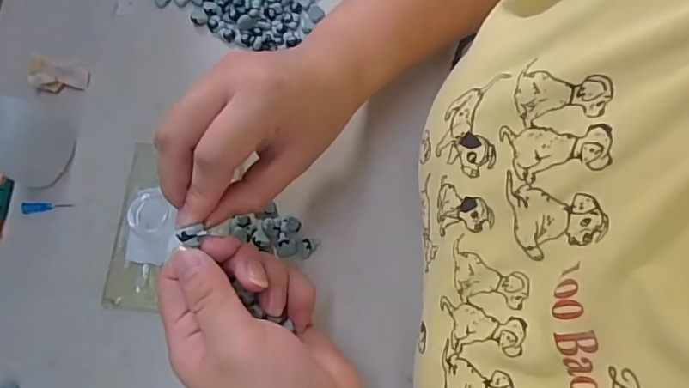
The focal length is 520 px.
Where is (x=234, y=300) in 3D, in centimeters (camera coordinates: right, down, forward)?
(-4.9, 4.7, 22.9)

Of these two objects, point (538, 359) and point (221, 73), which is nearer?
point (538, 359)

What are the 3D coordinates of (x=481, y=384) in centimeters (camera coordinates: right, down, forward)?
(5.8, 8.1, 22.0)

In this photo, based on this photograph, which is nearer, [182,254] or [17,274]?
[182,254]

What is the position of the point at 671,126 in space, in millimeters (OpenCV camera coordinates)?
(112, -23, 176)

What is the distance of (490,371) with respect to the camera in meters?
0.220

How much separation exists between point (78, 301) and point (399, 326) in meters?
0.199

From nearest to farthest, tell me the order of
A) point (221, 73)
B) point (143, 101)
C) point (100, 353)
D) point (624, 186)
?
point (624, 186) → point (221, 73) → point (100, 353) → point (143, 101)

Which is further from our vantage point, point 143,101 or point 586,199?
point 143,101

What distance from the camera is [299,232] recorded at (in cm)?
33.1

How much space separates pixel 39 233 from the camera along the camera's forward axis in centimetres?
32.9

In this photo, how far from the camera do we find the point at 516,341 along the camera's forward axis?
212 mm

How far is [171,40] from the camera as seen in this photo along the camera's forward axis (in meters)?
0.376

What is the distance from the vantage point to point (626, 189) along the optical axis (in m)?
0.186

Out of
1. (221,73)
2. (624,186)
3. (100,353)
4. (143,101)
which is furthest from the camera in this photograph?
(143,101)

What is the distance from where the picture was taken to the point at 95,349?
31.2 centimetres

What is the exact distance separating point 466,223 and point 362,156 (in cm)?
12.0

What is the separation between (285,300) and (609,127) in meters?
0.164

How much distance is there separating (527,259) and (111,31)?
324 mm

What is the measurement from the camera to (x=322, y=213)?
0.338 metres

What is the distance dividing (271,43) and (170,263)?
0.187m

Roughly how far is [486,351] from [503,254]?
1.69 inches

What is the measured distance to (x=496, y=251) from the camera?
9.20 inches
